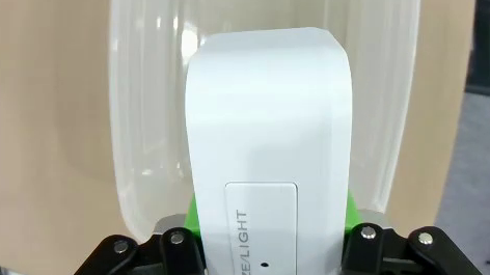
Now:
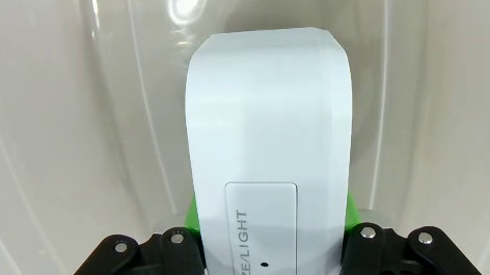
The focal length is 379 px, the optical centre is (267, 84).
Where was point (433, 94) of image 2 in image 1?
[350, 53]
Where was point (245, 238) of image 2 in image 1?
moved
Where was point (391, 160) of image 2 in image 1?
hidden
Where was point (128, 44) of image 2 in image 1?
[197, 7]
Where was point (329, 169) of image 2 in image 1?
moved
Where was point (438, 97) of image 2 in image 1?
[352, 55]
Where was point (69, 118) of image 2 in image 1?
[151, 44]
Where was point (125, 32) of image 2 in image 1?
[197, 1]
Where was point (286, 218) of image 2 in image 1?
moved
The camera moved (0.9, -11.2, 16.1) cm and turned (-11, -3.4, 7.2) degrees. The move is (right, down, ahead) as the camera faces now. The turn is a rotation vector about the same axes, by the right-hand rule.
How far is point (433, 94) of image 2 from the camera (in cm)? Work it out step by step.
Same point in image 1: (350, 53)
Lens distortion: too large to triangulate
Depth by eye ~ 17.6 cm
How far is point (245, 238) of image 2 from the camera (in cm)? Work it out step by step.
Same point in image 1: it moved, so can't triangulate
Depth by eye ~ 10.5 cm
